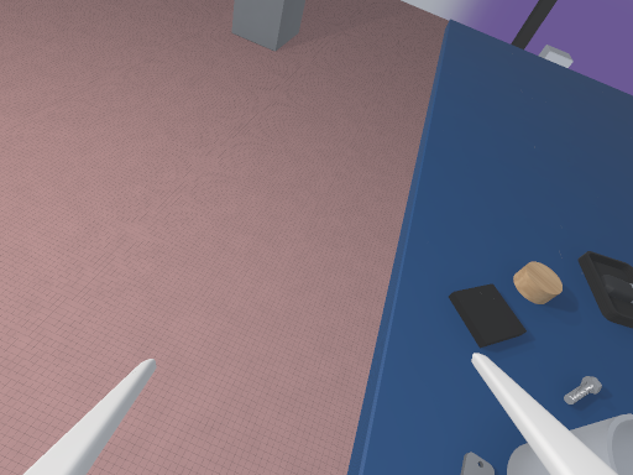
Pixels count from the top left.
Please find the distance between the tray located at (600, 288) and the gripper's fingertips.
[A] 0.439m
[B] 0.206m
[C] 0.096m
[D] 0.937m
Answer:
A
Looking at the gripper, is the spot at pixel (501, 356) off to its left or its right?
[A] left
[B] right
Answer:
B
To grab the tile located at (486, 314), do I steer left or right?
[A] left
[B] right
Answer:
B
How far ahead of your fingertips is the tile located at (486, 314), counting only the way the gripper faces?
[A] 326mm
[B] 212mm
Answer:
B
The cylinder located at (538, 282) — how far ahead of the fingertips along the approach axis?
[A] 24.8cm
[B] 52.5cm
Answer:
A
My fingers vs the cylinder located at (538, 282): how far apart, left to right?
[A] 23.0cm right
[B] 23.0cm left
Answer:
A
